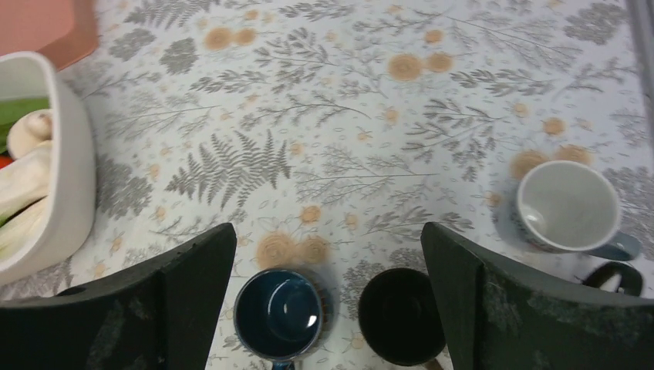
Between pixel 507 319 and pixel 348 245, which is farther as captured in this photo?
pixel 348 245

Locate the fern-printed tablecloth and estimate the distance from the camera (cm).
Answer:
(346, 116), 39.4 cm

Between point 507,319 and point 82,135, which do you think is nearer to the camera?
point 507,319

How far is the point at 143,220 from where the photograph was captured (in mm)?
395

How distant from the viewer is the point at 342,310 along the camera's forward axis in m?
0.33

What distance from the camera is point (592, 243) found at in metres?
0.23

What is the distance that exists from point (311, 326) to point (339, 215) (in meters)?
0.11

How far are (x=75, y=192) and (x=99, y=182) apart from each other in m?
0.06

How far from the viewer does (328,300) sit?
0.33 metres

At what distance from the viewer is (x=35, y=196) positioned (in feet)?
1.18

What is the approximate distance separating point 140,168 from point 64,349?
0.41 m

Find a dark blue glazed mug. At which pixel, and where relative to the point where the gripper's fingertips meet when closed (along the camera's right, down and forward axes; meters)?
[277, 313], offset (-0.052, 0.106, 0.183)

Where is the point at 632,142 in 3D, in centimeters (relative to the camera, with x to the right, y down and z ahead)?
(30.4, -4.6, 33.1)

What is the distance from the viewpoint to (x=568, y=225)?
0.932ft

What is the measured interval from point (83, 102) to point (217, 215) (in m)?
0.28

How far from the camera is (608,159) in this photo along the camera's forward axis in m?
0.33

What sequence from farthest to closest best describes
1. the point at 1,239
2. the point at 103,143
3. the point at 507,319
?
the point at 103,143, the point at 1,239, the point at 507,319

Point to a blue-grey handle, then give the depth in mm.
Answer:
(619, 247), 286 mm

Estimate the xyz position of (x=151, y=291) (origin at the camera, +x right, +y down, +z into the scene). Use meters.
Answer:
(-0.043, 0.025, 0.080)

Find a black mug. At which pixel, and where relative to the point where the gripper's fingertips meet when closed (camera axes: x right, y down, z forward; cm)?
(400, 314), offset (5.4, 7.7, 10.1)

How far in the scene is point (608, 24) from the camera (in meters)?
0.37
